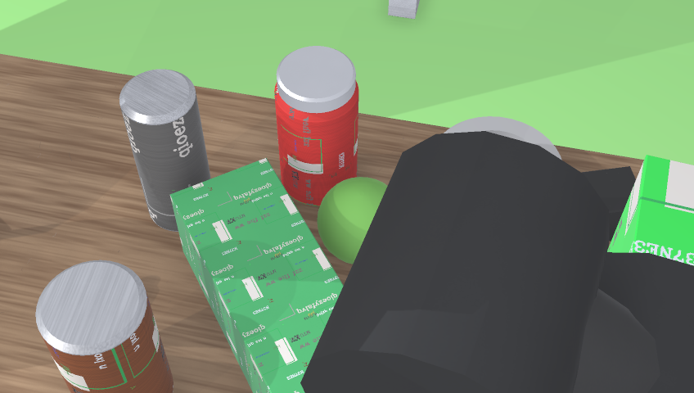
Q1. Which is the more distant of the can near column 103, row 331 and the jar near column 316, row 121?
A1. The jar.

Q2. I'd like to know which is nearer the camera: the point at column 270, row 237 or the point at column 345, row 390.
A2. The point at column 345, row 390 is in front.

Q3. Give me the range from the camera to the point at column 636, row 255. (in inches) No need to be exact.
A3. Looks like 15 inches.

Q4. hey which is further back, the point at column 361, row 220 or the point at column 105, row 27
A4. The farther one is the point at column 105, row 27.

Q5. Is the point at column 474, row 77 more distant from the camera than 130 inches?
A5. no

